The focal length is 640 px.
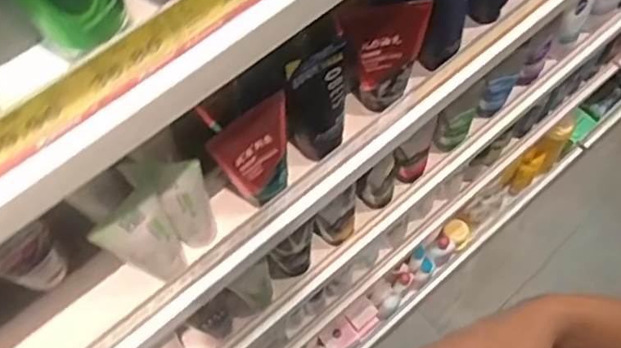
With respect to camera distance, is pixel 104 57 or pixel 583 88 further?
pixel 583 88

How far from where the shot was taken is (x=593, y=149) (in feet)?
5.276

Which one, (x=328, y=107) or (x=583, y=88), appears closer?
(x=328, y=107)

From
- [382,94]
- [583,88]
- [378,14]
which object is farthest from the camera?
[583,88]

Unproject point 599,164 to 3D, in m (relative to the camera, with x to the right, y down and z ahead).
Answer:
(0.743, -0.024, 1.636)

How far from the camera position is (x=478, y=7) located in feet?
2.245

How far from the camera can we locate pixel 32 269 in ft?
1.690

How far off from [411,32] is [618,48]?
874 millimetres

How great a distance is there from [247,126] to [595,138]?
129.0 centimetres

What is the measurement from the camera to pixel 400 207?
3.121 feet

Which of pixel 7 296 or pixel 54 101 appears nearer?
pixel 54 101

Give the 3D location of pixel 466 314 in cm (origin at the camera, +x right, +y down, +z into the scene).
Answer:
(38.6, 34.9, 157.4)

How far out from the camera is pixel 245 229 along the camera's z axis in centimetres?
58.7

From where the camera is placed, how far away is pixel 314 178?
24.56 inches

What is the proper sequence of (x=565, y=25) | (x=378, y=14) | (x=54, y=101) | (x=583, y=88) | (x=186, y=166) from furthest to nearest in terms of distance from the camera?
1. (x=583, y=88)
2. (x=565, y=25)
3. (x=378, y=14)
4. (x=186, y=166)
5. (x=54, y=101)

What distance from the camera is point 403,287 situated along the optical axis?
1415 millimetres

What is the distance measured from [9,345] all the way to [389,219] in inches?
21.35

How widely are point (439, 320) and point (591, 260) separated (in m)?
0.437

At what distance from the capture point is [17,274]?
51.0 cm

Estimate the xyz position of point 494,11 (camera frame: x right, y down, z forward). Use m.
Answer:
(0.200, -0.176, 0.692)

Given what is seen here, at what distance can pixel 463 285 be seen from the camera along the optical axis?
1.541m

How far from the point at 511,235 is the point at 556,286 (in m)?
0.219

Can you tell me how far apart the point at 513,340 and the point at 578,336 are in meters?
0.057
